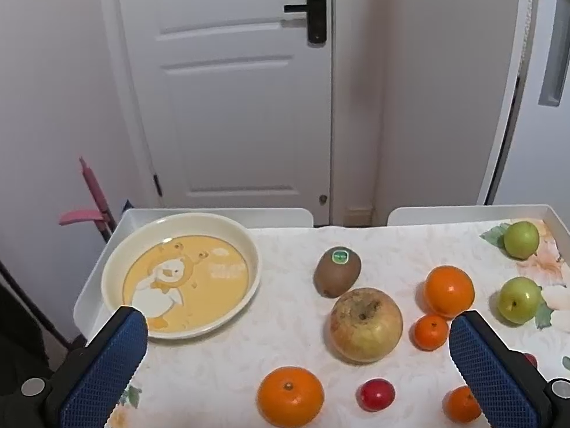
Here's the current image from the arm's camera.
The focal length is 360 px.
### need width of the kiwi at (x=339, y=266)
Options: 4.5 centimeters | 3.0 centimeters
4.5 centimeters

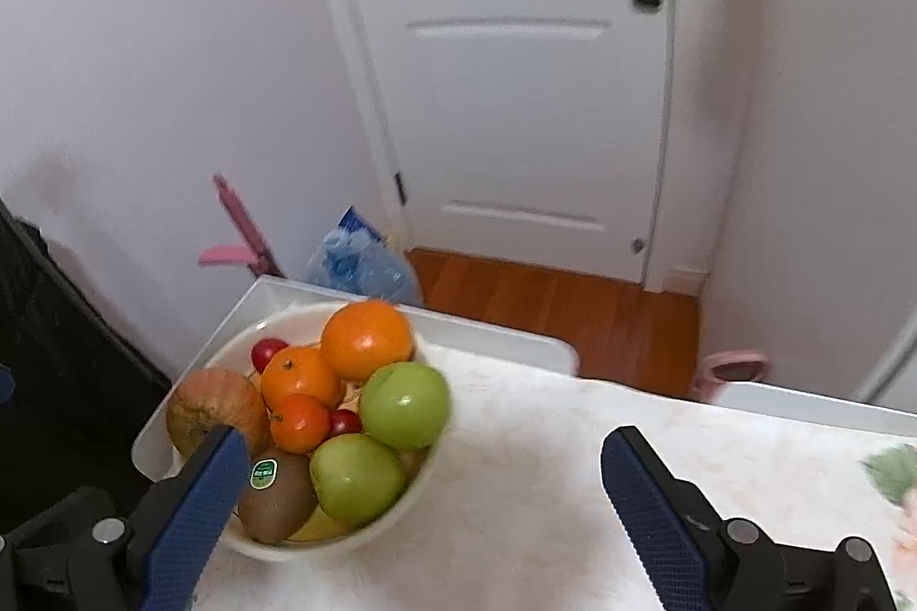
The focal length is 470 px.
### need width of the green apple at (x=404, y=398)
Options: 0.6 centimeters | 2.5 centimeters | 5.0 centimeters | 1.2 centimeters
5.0 centimeters

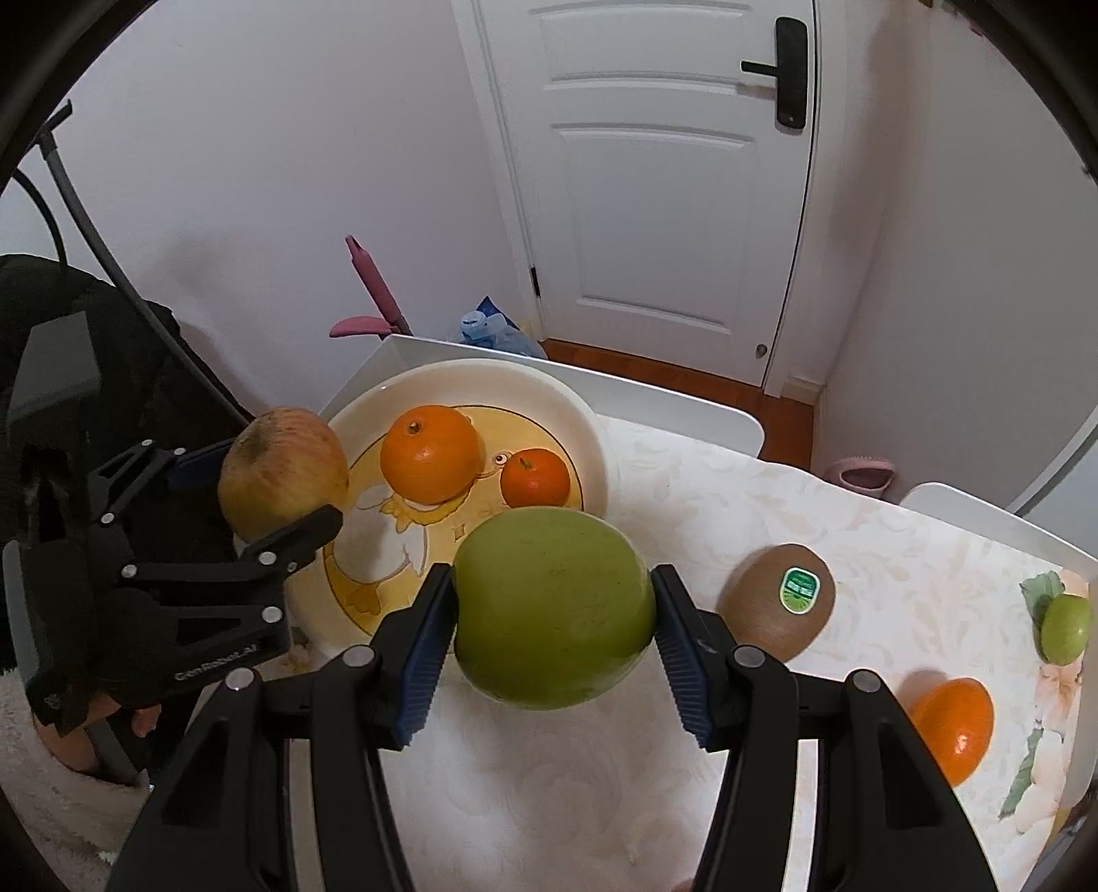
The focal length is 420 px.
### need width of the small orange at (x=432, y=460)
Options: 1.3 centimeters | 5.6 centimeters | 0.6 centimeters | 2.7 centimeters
5.6 centimeters

